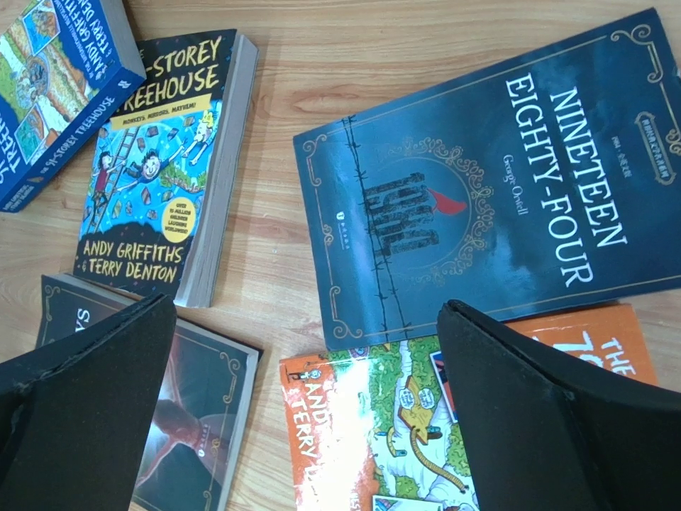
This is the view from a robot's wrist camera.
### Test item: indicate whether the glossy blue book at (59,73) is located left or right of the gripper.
left

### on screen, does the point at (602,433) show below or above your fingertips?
Below

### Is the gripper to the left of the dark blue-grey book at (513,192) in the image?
Yes

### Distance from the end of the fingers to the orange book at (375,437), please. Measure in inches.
5.8

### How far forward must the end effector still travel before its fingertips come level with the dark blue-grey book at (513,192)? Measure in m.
0.103

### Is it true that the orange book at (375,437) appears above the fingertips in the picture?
No

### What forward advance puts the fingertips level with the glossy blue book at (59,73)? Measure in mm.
271

